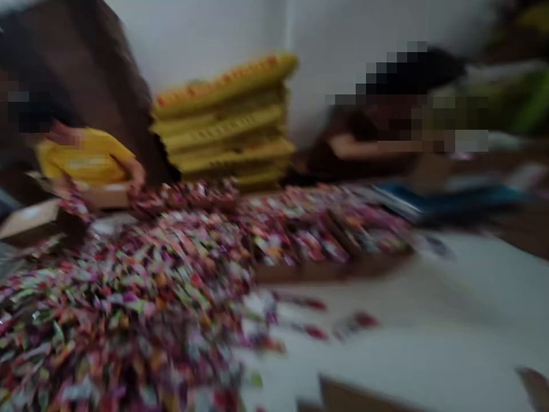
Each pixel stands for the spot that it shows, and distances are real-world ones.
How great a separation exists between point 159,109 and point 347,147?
1.102 meters

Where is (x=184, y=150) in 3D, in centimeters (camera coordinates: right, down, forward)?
(-63.4, -58.5, 125.8)

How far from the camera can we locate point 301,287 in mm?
638

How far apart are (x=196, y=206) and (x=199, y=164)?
0.769 m

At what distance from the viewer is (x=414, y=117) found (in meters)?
0.857

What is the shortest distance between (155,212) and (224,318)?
2.028 feet

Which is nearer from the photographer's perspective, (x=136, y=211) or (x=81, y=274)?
(x=81, y=274)

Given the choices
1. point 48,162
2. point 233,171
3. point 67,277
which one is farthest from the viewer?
point 233,171

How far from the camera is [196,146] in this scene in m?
1.254

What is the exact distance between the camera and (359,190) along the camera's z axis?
3.723ft

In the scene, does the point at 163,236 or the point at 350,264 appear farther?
the point at 350,264

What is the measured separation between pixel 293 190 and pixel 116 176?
3.212 ft

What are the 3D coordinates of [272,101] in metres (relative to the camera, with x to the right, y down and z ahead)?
(-0.013, -0.896, 1.301)

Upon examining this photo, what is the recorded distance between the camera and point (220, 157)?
1414 millimetres

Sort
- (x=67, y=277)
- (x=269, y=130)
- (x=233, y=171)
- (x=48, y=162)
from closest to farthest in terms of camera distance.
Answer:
(x=67, y=277) → (x=48, y=162) → (x=269, y=130) → (x=233, y=171)

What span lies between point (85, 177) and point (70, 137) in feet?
0.877

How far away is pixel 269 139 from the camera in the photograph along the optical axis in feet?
5.059

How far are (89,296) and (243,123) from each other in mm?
1486

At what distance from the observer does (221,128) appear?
123.2 cm

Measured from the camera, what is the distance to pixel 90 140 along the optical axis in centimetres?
60.2

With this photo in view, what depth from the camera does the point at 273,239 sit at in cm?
63.4

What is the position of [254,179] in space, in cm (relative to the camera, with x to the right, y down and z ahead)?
(-16.6, -32.9, 177.6)
